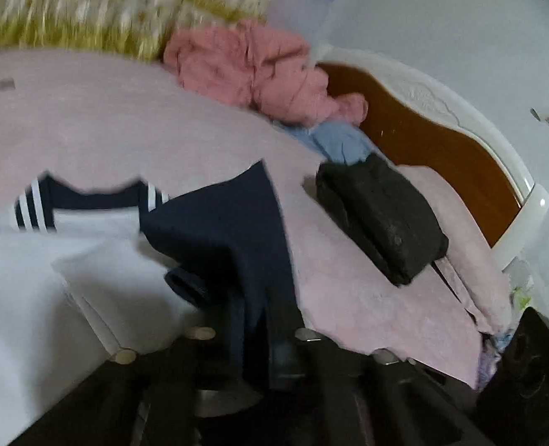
the wooden headboard at (439,149) z-depth: 86 cm
distance camera to the crumpled pink quilt at (260,69): 82 cm
deeper of the striped navy collar at (39,207) and the folded dark garment at (381,219): The folded dark garment
